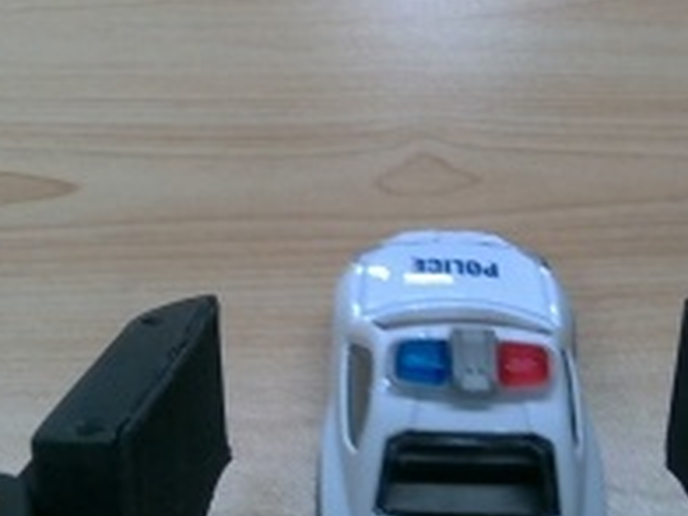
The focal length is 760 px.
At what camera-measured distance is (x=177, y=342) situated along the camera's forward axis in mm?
87

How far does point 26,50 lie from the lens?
0.185 metres

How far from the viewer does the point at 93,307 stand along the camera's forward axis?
14.8cm

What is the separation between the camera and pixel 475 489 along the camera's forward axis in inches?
3.87

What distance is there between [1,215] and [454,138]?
0.315 ft

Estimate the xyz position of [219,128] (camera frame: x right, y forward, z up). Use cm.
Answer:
(-2.7, 17.1, 2.8)

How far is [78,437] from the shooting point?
0.068 meters

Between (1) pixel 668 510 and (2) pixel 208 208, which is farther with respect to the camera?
(2) pixel 208 208

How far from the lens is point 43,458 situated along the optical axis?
0.224 feet

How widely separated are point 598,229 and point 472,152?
0.032m

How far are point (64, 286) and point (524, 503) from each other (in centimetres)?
9.8

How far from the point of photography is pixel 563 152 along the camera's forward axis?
0.165 m

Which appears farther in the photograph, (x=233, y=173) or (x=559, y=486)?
(x=233, y=173)

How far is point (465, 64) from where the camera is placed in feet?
0.589

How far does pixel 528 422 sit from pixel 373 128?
90mm

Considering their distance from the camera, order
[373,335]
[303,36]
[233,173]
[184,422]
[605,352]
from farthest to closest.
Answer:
[303,36] → [233,173] → [605,352] → [373,335] → [184,422]

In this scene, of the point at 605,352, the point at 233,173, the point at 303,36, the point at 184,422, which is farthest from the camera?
the point at 303,36

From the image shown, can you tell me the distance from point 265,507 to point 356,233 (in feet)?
0.188

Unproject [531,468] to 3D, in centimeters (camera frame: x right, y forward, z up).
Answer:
(2.5, 9.8, -2.8)

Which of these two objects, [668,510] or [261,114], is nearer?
[668,510]

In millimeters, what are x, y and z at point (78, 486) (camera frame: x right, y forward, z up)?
(-24, 68, -21)

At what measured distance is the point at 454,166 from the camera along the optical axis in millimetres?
164

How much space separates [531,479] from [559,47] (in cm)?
11.8
